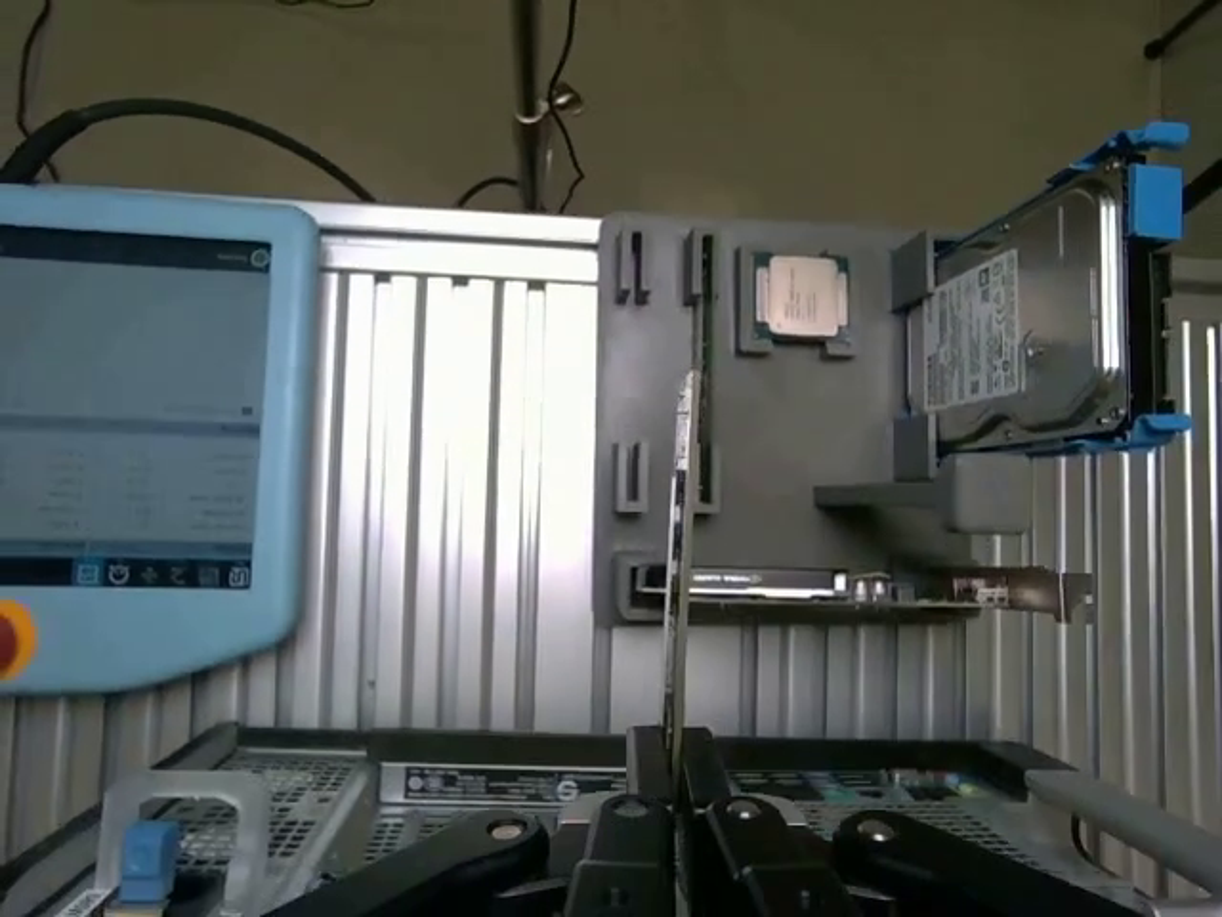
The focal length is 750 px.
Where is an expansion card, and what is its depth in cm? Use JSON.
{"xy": [841, 591], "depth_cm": 31.9}
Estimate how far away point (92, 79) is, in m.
1.192
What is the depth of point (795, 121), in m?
1.324
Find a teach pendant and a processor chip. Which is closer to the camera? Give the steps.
Teach pendant: at (144, 440), depth ≈ 34.2 cm
Processor chip: at (799, 300), depth ≈ 38.8 cm
Comparison: 34.2 < 38.8
Answer: teach pendant
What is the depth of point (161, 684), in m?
0.366
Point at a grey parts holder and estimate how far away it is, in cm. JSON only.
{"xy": [764, 478], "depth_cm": 39.6}
